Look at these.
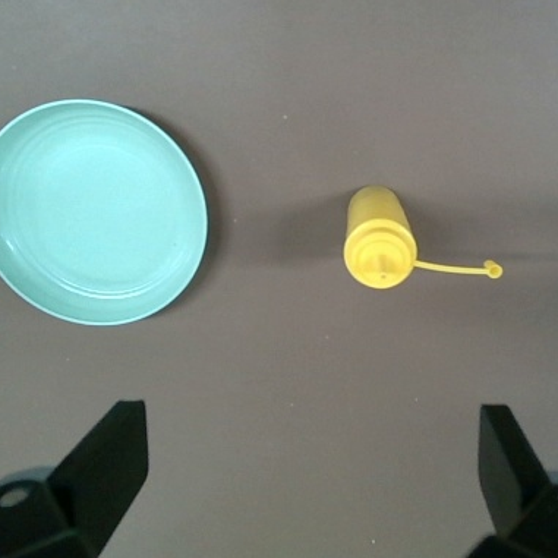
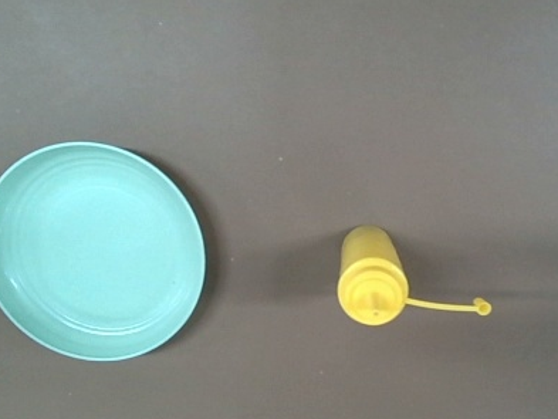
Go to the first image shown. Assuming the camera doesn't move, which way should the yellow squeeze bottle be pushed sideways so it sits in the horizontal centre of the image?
left
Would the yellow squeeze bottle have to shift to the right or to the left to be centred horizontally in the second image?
left
